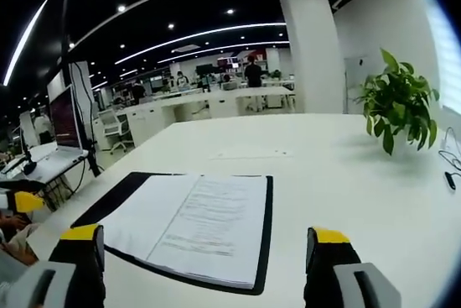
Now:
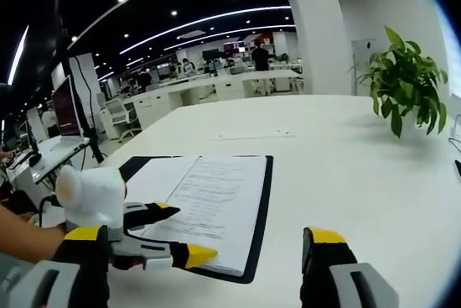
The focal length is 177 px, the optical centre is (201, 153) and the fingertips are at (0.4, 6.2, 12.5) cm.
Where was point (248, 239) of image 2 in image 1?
[256, 255]
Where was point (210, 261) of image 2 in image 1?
[222, 276]
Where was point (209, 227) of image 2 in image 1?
[218, 244]
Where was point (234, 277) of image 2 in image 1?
[245, 290]
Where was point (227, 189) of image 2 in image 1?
[232, 208]
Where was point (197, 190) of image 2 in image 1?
[202, 209]
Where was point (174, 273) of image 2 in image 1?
[185, 288]
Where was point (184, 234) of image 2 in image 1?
[194, 252]
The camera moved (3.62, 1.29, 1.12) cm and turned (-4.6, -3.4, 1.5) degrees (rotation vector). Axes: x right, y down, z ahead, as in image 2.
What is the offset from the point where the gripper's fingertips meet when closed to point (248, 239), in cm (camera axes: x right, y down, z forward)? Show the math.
In image 1: (256, 255)
Lens distortion: too large to triangulate
Estimated depth ≈ 23.1 cm
Right of the camera ≈ 6.9 cm
Down from the camera ≈ 12.5 cm
From the fingertips = (right, down, depth) - fingertips = (6.9, 12.5, 23.1) - (0.4, 6.2, 12.5) = (6.5, 6.3, 10.6) cm
Between the fingers? no
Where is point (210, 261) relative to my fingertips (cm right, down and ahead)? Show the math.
In image 1: (222, 276)
Lens distortion: too large to triangulate
Estimated depth ≈ 21.2 cm
Right of the camera ≈ 1.3 cm
Down from the camera ≈ 14.8 cm
From the fingertips = (right, down, depth) - fingertips = (1.3, 14.8, 21.2) - (0.4, 6.2, 12.5) = (0.9, 8.6, 8.7) cm
Between the fingers? no
